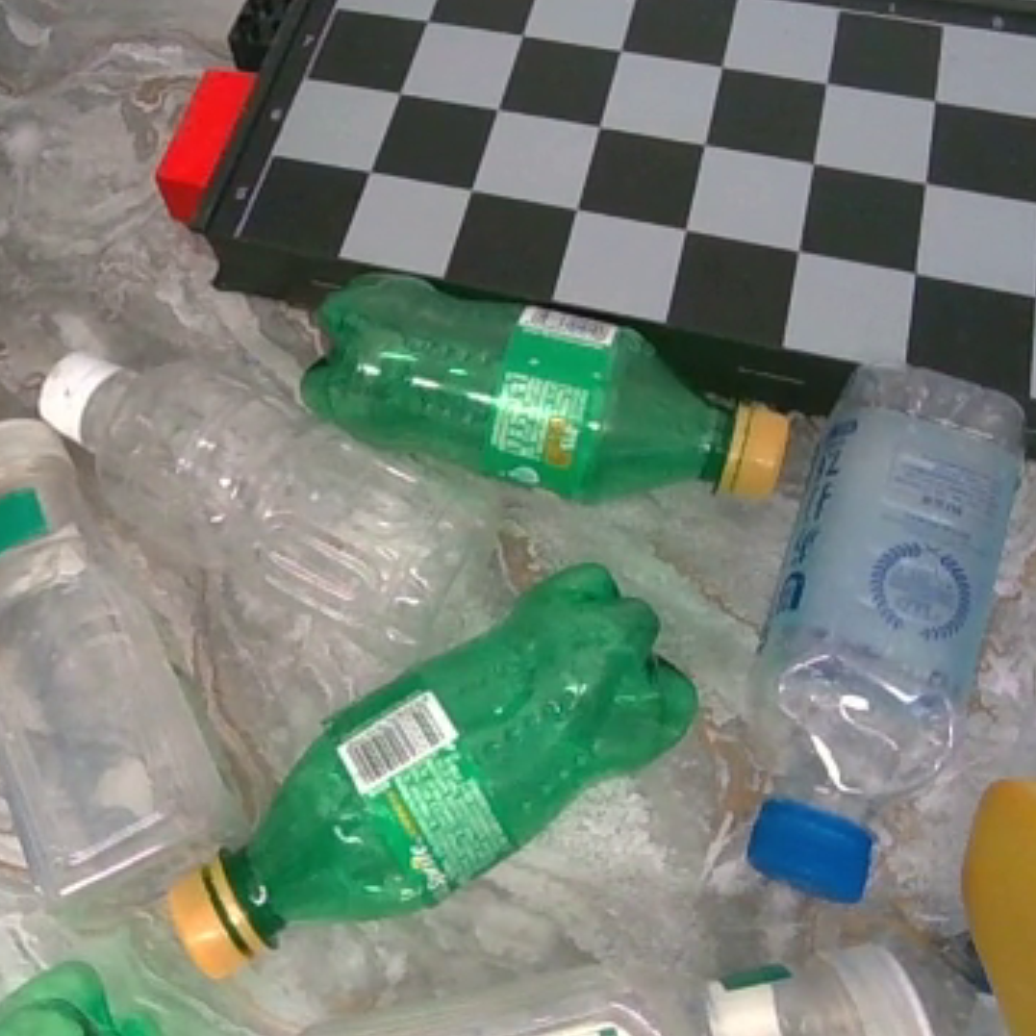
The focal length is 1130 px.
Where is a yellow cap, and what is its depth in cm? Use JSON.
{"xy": [214, 916], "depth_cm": 31.3}
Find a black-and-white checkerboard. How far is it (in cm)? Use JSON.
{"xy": [717, 160], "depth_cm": 41.6}
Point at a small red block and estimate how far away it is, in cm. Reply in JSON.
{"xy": [212, 157], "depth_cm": 44.9}
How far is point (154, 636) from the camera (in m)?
0.345
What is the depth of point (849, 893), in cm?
30.8
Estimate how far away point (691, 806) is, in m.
0.354
